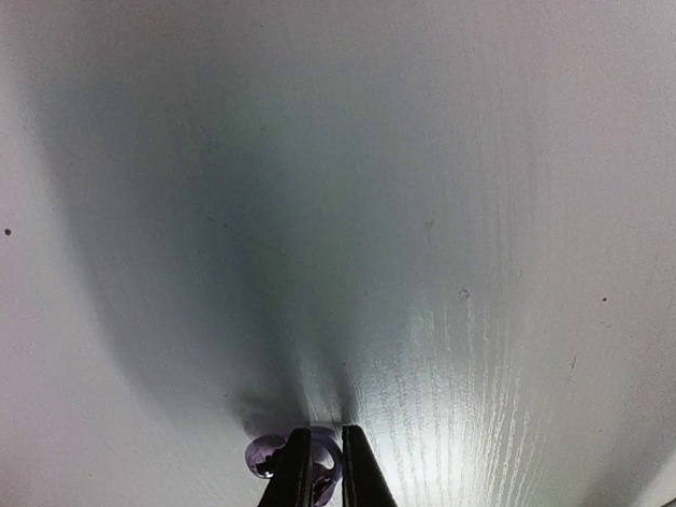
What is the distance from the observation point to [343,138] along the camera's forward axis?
0.062 meters

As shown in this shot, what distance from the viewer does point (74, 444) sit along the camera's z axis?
10.8 cm

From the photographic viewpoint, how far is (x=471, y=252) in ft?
0.237

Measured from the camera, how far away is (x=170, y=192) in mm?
65

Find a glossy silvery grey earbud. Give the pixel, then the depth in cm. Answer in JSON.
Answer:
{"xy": [264, 454], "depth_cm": 9.4}

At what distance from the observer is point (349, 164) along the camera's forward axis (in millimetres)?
64

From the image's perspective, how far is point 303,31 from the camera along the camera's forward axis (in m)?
0.054

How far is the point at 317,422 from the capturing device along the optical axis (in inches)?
3.73

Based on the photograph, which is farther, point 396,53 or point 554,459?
point 554,459

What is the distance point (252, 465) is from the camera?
95 mm

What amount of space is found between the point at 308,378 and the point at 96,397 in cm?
7.1

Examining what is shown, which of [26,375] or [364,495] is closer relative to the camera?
[364,495]

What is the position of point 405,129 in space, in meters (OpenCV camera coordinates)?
(0.012, -0.022, 0.061)

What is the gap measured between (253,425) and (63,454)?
4.10 inches

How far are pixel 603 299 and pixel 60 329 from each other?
146 millimetres

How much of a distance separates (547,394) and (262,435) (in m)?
0.086

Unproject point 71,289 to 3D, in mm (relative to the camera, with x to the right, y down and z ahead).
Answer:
(-66, 9, 75)

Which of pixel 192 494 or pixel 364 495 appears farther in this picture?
pixel 192 494
